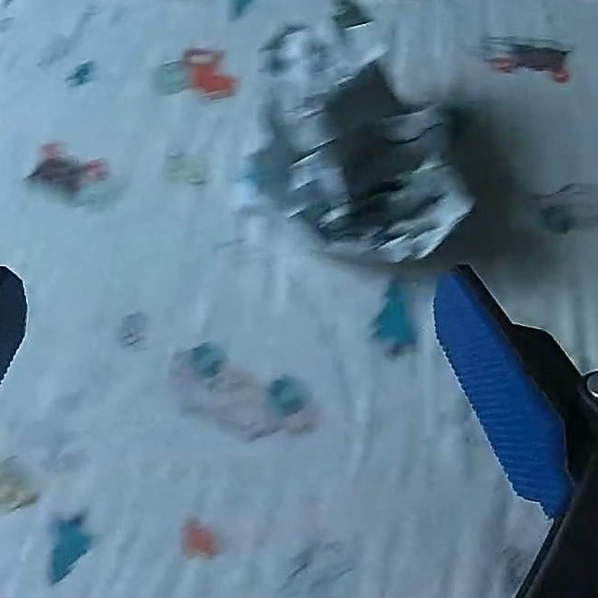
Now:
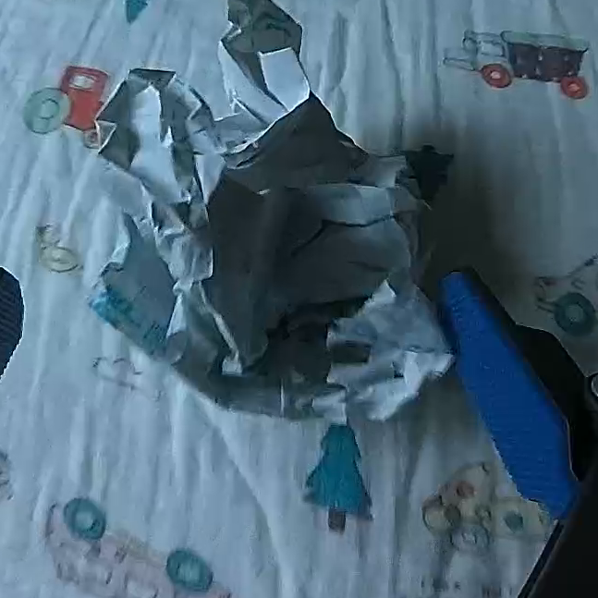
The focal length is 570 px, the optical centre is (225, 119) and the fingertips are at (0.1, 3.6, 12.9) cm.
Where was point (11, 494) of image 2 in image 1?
[146, 346]
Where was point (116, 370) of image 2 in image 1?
[234, 249]
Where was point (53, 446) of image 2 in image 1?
[182, 307]
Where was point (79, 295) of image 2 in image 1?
[205, 200]
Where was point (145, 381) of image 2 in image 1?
[256, 254]
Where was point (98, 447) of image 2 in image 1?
[218, 305]
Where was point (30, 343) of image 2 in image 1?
[165, 235]
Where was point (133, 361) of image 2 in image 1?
[247, 243]
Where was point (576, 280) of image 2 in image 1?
[557, 198]
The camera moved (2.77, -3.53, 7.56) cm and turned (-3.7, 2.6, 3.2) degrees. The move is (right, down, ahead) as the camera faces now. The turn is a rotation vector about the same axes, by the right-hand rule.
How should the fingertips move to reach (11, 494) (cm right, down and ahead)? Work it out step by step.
Match in image 1: (146, 346)
Lens distortion: too large to triangulate
Depth ≈ 13.4 cm
Right of the camera ≈ -6.4 cm
Down from the camera ≈ 11.2 cm
Offset = (right, down, depth) - fingertips = (-6.4, 11.2, 13.4) - (0.1, 3.6, 12.9) = (-6.5, 7.6, 0.5) cm
Is that point where the fingertips would close? no
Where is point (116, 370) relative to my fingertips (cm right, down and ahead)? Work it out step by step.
Match in image 1: (234, 249)
Lens distortion: too large to triangulate
Depth ≈ 15.3 cm
Right of the camera ≈ -3.2 cm
Down from the camera ≈ 7.3 cm
Offset = (right, down, depth) - fingertips = (-3.2, 7.3, 15.3) - (0.1, 3.6, 12.9) = (-3.3, 3.7, 2.4) cm
Is that point where the fingertips would close? no
